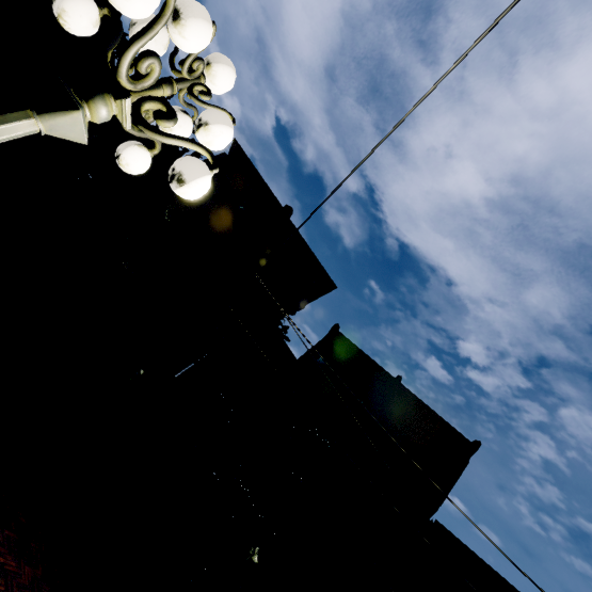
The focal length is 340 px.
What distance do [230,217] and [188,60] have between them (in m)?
19.7

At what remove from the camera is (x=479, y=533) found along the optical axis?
74976 millimetres

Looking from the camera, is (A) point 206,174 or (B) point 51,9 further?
(B) point 51,9

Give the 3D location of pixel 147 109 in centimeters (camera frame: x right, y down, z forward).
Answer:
(-92, -116, 202)

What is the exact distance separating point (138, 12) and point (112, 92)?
1.76 ft

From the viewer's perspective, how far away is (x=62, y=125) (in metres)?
1.73

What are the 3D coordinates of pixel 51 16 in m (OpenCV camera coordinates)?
(-10.55, -12.03, 13.63)

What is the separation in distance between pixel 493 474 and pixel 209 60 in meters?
97.5

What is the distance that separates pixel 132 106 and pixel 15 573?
5940 millimetres

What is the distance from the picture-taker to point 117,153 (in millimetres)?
2413

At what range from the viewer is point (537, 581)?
7045cm

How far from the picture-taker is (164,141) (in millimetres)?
1974

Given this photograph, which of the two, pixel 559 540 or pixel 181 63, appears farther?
pixel 559 540

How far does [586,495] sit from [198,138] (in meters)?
103

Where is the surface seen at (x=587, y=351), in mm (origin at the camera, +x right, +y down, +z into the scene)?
(66960, 12579, 83104)

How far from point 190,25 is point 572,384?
104 meters

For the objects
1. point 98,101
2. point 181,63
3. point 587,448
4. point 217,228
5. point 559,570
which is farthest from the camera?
point 587,448

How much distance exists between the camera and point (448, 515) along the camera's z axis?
77.1 metres

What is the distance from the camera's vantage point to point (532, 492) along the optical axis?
3023 inches

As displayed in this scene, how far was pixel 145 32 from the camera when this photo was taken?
1.65 metres

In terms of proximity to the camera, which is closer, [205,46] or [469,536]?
[205,46]

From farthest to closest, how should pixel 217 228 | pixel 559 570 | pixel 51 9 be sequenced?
pixel 559 570, pixel 217 228, pixel 51 9

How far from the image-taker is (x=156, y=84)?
78.9 inches
